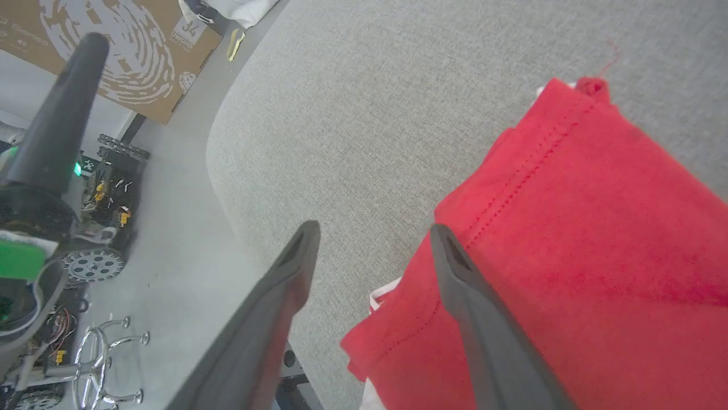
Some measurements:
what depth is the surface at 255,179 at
286 mm
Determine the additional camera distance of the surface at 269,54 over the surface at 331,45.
69 mm
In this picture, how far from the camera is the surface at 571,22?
152 mm
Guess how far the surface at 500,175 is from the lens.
114 mm
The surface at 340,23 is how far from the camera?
269 mm
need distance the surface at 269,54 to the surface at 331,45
111 mm
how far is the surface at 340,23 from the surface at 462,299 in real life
283 mm
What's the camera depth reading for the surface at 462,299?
76 mm
